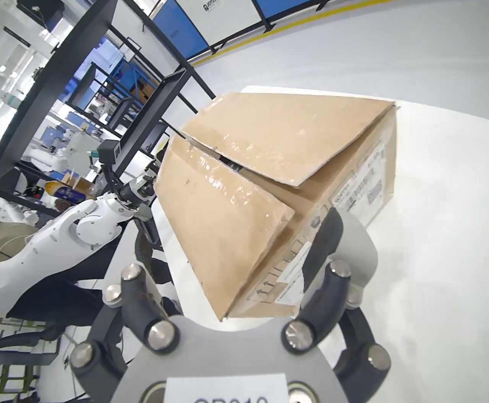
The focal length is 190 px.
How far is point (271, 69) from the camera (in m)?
1.840
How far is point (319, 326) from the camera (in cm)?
6.1
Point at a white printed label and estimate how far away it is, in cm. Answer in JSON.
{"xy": [255, 388], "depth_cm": 5.3}
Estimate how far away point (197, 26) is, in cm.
285.8
